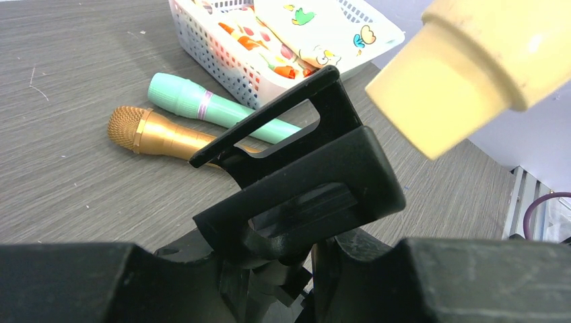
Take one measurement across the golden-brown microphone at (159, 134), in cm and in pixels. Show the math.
Actual size ≈ 4.0 cm
Opposite edges: (151, 154), (166, 118)
Apparent size = sqrt((166 - 151)^2 + (154 - 118)^2) = 39 px
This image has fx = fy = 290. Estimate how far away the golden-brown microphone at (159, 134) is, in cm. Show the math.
Distance = focal length * actual size / apparent size = 290 * 4.0 / 39 = 29.7 cm
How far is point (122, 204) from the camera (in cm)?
27.7
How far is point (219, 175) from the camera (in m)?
0.333
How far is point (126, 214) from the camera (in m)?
0.273
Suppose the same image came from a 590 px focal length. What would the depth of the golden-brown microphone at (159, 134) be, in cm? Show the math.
Distance = focal length * actual size / apparent size = 590 * 4.0 / 39 = 60.5 cm
